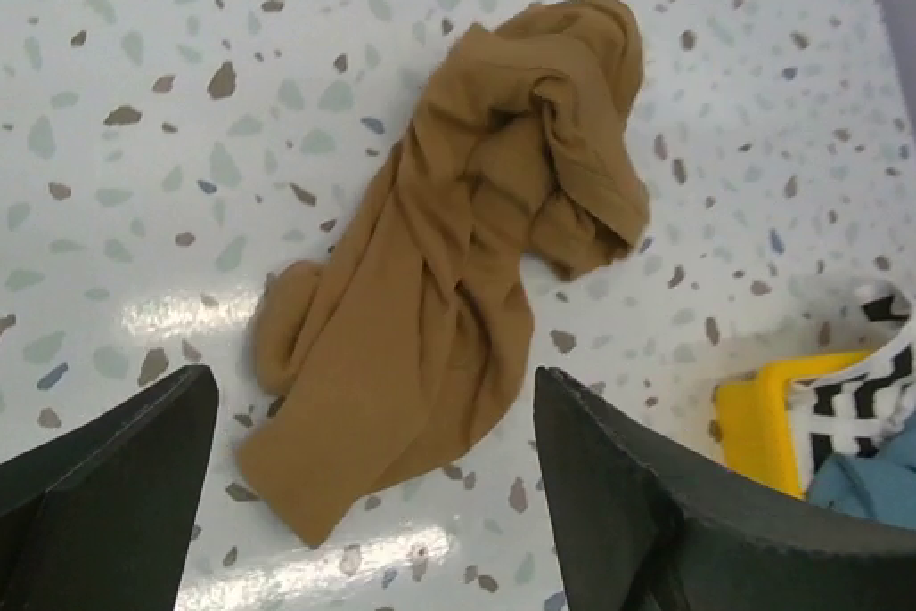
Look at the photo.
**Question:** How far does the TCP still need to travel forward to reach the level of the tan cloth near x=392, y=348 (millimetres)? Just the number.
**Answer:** 131

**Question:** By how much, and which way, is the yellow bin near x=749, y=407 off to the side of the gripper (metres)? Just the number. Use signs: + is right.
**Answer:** +0.231

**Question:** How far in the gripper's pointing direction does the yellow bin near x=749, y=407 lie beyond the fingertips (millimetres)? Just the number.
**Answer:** 151

